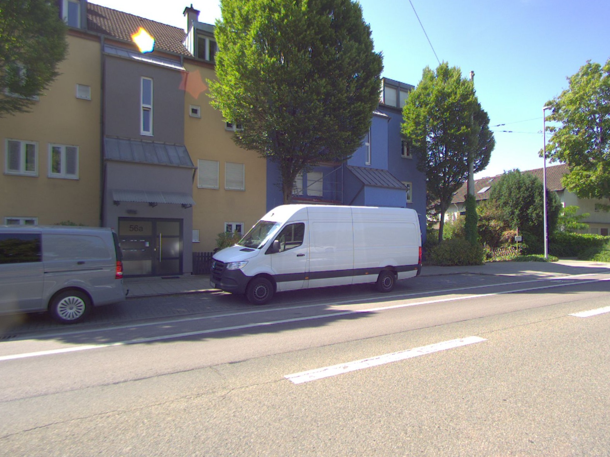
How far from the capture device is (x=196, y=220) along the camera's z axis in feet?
56.7

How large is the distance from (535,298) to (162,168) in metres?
12.5

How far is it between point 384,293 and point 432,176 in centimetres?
1271

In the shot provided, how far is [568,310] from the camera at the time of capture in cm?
702

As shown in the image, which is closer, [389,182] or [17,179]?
[17,179]

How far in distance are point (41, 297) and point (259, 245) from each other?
4.75 m

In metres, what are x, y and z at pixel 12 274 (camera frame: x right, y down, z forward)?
(-5.52, 0.83, 7.37)

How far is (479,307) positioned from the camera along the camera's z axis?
25.4ft

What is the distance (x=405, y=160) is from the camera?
23.8 meters

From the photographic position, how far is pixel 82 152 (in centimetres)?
1509

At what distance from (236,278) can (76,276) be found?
11.4 feet

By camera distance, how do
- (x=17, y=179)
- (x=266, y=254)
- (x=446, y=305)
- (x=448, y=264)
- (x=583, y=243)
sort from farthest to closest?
(x=583, y=243), (x=448, y=264), (x=17, y=179), (x=266, y=254), (x=446, y=305)

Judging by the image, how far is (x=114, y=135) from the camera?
14.6m

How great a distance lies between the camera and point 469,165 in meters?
21.5

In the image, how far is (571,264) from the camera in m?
21.2

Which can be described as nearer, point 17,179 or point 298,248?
point 298,248

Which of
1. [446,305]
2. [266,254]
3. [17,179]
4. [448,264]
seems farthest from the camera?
[448,264]

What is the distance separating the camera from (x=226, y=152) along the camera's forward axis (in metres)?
18.0

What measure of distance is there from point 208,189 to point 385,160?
1004cm

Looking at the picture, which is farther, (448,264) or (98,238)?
(448,264)

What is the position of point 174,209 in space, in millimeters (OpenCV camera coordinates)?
(-4825, -697, 14310)

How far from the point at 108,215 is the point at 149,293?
15.4ft

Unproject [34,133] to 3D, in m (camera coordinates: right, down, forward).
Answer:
(-9.93, -3.34, 14.34)
